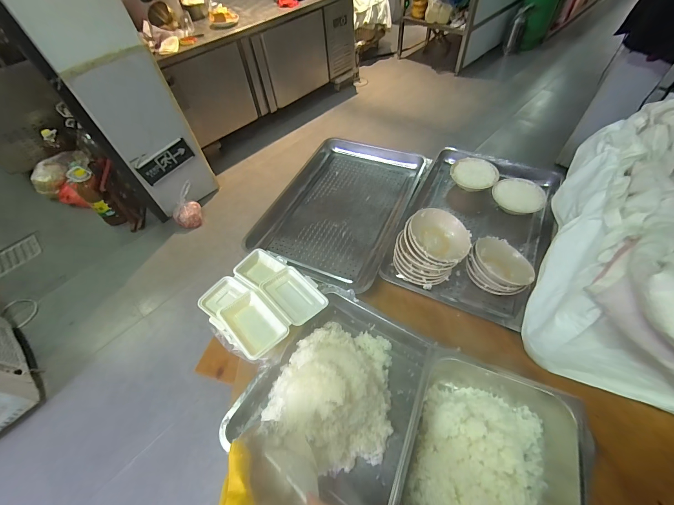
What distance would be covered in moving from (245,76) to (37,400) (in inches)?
93.14

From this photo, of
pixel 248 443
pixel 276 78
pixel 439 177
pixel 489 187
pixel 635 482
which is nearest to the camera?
pixel 248 443

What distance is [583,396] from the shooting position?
60.8 cm

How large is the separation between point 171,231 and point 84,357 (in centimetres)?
85.2

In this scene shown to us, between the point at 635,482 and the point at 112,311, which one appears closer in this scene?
the point at 635,482

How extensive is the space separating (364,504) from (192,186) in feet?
6.762

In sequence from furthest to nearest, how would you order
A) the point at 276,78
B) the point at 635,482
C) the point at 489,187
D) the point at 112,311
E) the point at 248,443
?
the point at 276,78
the point at 112,311
the point at 489,187
the point at 635,482
the point at 248,443

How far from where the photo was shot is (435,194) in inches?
38.34

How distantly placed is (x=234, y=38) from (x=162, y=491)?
8.625ft

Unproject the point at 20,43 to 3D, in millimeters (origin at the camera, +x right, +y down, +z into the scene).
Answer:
(-1331, -881, 1248)

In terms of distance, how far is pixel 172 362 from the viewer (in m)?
1.508

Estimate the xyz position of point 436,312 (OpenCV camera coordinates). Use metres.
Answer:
(0.248, 0.150, 0.739)

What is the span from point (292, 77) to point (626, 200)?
263.0cm

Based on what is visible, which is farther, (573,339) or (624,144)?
(624,144)

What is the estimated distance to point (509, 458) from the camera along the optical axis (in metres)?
0.513

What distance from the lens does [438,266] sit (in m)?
0.672

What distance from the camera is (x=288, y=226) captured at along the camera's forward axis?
3.068 ft

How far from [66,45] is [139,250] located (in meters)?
1.132

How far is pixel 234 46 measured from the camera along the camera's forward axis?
2.109 meters

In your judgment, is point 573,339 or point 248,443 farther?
point 573,339

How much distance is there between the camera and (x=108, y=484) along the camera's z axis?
1.226 meters

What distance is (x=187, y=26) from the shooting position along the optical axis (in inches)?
79.13

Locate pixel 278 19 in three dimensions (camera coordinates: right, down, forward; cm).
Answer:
(-43.7, -174.7, 222.3)
